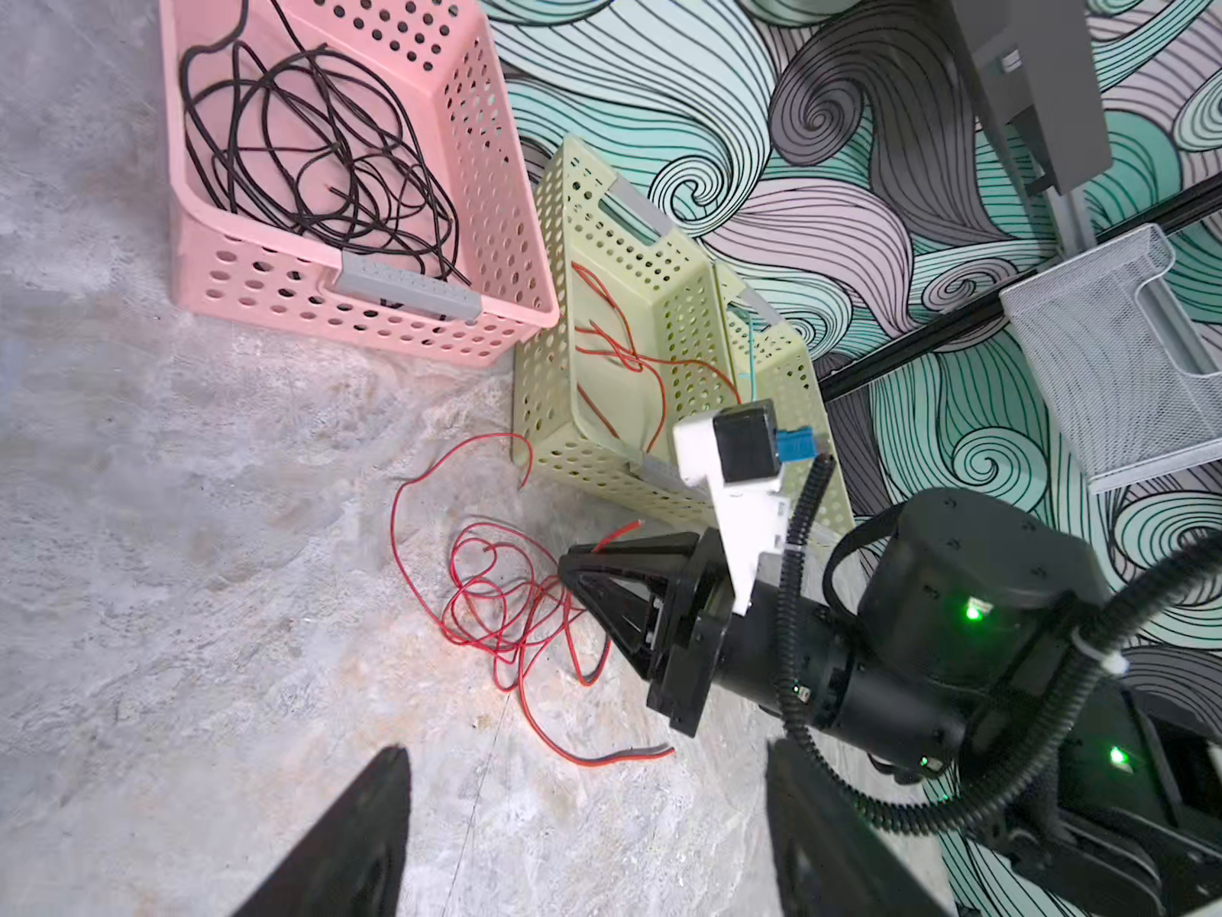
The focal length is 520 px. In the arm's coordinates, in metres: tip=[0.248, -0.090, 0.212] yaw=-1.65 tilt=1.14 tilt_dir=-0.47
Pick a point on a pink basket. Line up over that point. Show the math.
Pink basket: pixel (258, 275)
Going straight down, the gripper lands at: (282, 787)
Gap right in the image ≈ -0.079 m
Gap up in the image ≈ 0.207 m
Image right, in the arm's axes = (cos(yaw), sin(yaw)) = (cos(-1.65), sin(-1.65)) = (-0.079, -0.997)
Image up, in the arm's axes = (-sin(yaw), cos(yaw)) = (0.997, -0.079)
Move = gap right · image right + gap up · image up = -0.079 · (-0.079, -0.997) + 0.207 · (0.997, -0.079) = (0.213, 0.062) m
New position = tip + move = (0.248, -0.090) + (0.213, 0.062) = (0.461, -0.028) m
Length of the move = √(0.213² + 0.062²) = 0.222 m
Lined up before the move (within 0.02 m)? 0.222 ≥ 0.02, so no
